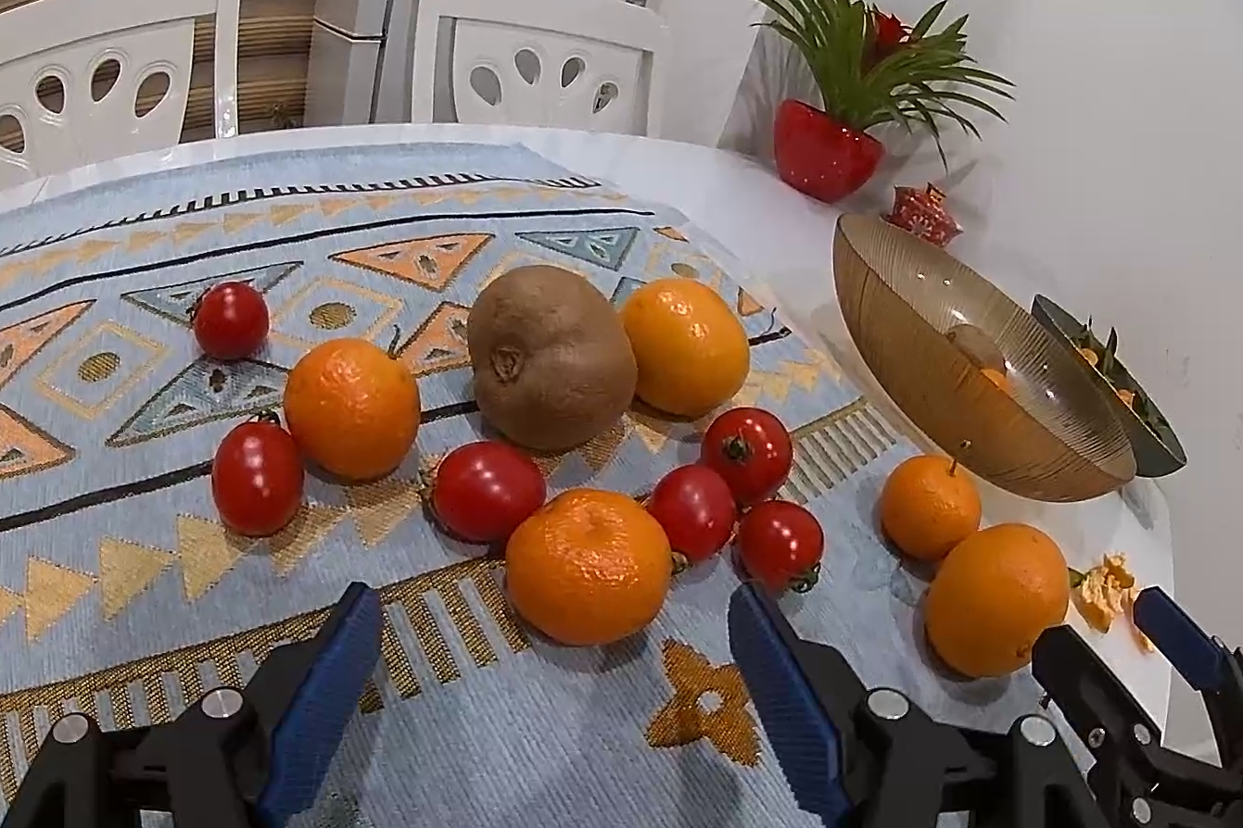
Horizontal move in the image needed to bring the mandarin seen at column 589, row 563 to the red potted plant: right.
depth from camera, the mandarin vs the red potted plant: closer
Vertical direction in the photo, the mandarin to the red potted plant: up.
